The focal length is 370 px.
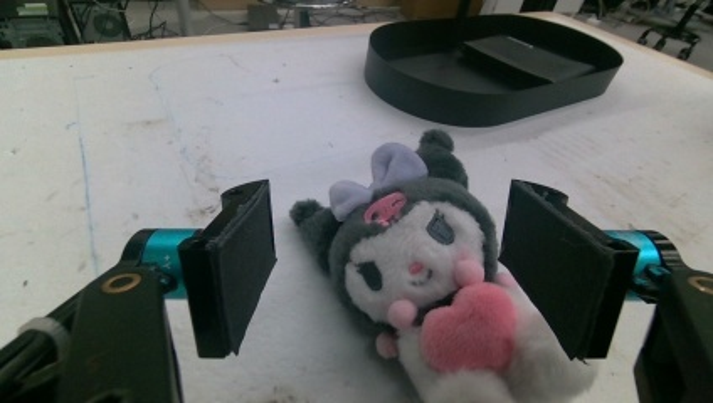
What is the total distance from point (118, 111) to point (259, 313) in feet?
0.642

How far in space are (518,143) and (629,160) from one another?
0.297 feet

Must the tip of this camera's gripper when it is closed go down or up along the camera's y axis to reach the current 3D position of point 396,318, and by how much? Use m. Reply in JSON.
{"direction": "down", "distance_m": 0.033}

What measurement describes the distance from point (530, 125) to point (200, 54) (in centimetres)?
30.2

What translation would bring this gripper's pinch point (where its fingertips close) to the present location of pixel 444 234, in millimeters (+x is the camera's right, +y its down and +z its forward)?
(23, 5, 22)

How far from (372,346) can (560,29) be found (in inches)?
18.30

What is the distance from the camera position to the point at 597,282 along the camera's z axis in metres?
0.070

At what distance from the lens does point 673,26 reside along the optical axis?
273.4 cm

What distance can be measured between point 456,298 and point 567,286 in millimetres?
48

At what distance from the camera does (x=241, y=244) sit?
0.267ft

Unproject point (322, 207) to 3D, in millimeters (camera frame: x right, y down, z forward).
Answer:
(-18, 3, 192)

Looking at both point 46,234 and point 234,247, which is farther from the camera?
point 46,234

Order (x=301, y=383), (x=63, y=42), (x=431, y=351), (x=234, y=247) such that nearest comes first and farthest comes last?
1. (x=234, y=247)
2. (x=431, y=351)
3. (x=301, y=383)
4. (x=63, y=42)

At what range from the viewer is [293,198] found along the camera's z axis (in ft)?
0.698

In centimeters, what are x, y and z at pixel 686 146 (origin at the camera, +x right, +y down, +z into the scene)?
(28.8, -4.8, 31.6)

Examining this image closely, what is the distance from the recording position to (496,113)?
0.292 metres

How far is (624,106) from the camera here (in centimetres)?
36.4

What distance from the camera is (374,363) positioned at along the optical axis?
14.9 centimetres

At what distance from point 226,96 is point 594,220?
0.276 metres

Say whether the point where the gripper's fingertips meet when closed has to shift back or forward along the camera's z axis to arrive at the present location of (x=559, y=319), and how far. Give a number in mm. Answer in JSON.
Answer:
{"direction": "back", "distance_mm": 34}

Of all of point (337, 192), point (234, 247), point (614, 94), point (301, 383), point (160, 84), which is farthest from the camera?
point (614, 94)

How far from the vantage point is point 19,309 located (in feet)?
0.486

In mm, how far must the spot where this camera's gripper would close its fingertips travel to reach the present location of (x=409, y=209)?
29

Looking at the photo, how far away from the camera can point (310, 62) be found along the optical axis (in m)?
0.350

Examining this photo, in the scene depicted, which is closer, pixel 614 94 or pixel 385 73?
pixel 385 73

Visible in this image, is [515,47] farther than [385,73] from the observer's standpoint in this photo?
Yes

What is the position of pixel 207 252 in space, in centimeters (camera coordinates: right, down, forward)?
(-2.9, 1.0, 7.0)
